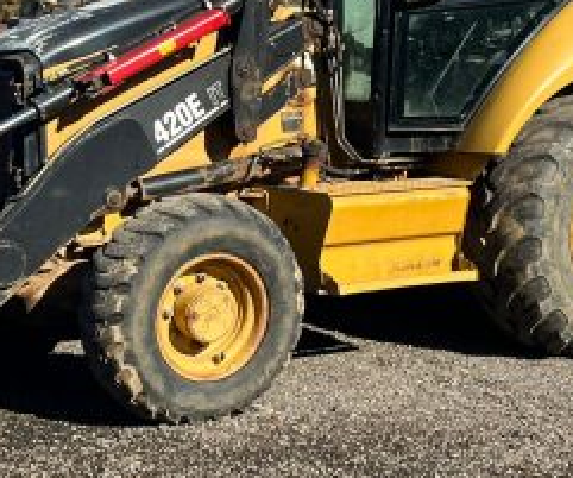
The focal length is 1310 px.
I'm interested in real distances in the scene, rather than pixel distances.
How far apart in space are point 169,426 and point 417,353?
5.22 ft

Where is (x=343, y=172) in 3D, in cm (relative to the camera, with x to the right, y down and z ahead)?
(25, -29, 574)

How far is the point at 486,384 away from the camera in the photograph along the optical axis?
18.2 feet

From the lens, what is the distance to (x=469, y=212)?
5765 mm

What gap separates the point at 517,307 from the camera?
18.9 feet

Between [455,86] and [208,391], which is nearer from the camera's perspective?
[208,391]

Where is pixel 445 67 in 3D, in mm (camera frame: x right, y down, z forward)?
(710, -763, 5793)

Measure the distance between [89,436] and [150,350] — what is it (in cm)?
41

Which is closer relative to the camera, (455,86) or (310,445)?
(310,445)

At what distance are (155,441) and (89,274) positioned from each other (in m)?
0.64

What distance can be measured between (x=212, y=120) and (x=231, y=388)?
1103 millimetres

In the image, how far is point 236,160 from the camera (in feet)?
17.8

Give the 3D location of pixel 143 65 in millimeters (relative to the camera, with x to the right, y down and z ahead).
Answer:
(-548, -666, 4989)

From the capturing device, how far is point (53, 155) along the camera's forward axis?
483 centimetres

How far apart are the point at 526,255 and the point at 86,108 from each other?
1.99 meters

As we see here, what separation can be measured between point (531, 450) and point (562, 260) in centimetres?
130

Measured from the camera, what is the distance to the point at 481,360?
19.5 feet

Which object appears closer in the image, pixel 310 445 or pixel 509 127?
pixel 310 445

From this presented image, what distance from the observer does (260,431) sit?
16.0 feet

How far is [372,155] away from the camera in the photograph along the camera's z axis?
5786 millimetres

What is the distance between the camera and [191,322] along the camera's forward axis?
483 cm
